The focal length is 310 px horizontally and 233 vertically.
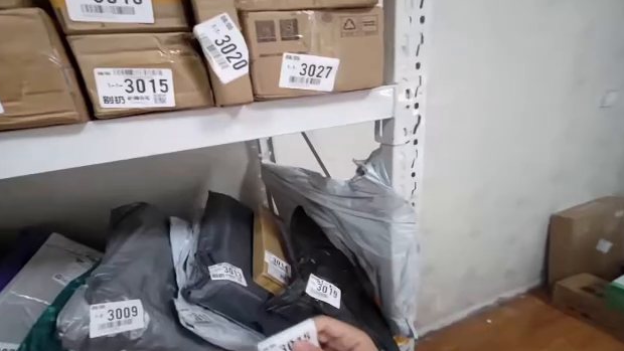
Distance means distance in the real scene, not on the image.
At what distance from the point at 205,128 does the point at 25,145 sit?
0.492ft

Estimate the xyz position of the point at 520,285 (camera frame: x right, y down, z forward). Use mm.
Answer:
(1256, 897, 2263)

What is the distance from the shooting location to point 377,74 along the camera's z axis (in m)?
0.34

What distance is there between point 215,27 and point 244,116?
0.10 m

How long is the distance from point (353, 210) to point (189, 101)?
36.3cm

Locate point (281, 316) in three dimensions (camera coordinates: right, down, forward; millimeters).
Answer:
(-44, 255, 440)

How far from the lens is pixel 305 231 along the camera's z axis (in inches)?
24.65

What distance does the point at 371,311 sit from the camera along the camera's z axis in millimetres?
595

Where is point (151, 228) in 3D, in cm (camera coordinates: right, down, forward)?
(-28.9, 12.9, 53.3)

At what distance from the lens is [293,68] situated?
0.29 metres

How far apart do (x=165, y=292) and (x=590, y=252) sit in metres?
2.78

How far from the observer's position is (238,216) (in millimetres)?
656

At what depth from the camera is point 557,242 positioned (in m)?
2.12

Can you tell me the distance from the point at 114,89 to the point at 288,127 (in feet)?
0.58

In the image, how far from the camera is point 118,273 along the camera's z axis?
1.259ft

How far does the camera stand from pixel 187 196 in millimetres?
770

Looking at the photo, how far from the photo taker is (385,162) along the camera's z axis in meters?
0.45
